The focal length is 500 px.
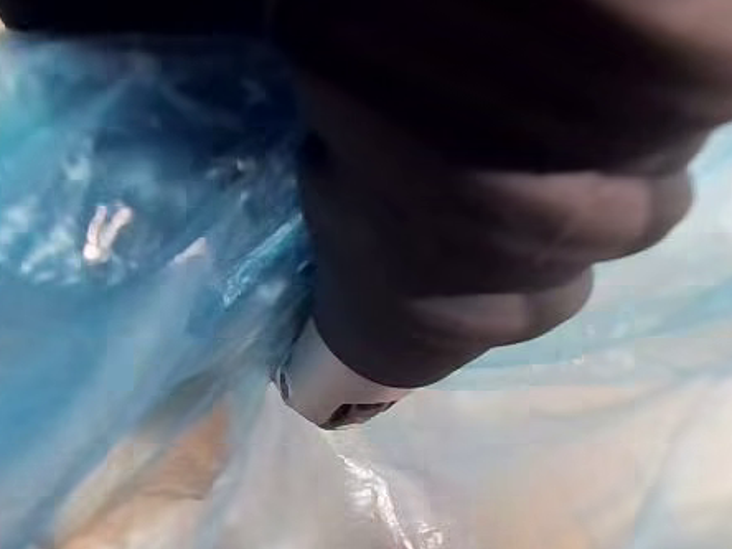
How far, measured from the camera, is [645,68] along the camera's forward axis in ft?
0.225

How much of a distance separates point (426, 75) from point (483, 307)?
5.1cm

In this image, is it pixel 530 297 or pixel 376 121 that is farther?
pixel 530 297

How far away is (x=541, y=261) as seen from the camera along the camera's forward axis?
96 mm

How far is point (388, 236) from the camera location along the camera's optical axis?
0.333ft

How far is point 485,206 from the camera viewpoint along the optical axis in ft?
0.285

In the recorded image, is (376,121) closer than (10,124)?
Yes

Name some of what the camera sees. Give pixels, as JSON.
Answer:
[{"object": "blue film", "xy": [38, 330]}]

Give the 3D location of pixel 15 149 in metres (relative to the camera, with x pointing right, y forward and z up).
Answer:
(-0.098, 0.136, 0.035)

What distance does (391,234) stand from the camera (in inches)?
3.98

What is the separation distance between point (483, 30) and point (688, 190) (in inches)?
2.07

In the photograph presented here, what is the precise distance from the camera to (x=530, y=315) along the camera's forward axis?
111 millimetres

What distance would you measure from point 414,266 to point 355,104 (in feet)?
0.114

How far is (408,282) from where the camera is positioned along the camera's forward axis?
107 millimetres

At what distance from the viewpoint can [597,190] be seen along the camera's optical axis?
8.4 centimetres

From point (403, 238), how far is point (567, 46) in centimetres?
4.3

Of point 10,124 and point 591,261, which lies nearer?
point 591,261

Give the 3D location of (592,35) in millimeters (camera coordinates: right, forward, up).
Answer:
(28, 67, 29)
